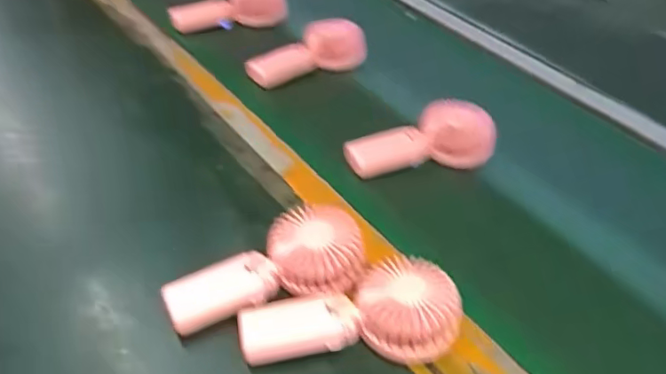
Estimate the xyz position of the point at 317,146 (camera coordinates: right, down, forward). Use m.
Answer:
(-0.022, -0.058, 0.806)

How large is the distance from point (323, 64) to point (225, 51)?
0.199 m

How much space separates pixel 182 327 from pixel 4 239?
0.252 m

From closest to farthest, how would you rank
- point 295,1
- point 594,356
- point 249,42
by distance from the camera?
point 594,356, point 249,42, point 295,1

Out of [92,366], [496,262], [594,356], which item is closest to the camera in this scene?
[92,366]

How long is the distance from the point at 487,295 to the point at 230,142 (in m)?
0.341

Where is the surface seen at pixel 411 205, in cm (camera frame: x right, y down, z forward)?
(8.7, 2.0, 61.5)

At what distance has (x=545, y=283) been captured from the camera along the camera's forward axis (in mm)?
544

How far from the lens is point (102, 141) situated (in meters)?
0.678

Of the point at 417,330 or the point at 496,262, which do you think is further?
the point at 496,262

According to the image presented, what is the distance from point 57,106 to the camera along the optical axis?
727mm

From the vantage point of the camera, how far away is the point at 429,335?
0.457 m

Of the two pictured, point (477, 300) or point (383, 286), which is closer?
point (383, 286)

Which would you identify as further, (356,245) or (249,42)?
(249,42)

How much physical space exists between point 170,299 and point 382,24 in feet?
2.136

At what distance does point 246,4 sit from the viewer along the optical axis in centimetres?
89.3

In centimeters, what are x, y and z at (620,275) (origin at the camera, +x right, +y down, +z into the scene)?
(27.7, 8.5, 53.8)

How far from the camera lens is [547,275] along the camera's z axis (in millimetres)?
548

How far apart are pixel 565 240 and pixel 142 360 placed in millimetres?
419

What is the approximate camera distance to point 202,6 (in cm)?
89.8

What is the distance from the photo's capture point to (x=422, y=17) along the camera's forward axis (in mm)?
969

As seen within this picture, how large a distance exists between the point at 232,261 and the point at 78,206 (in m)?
0.224

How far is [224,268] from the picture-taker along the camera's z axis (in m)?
0.494
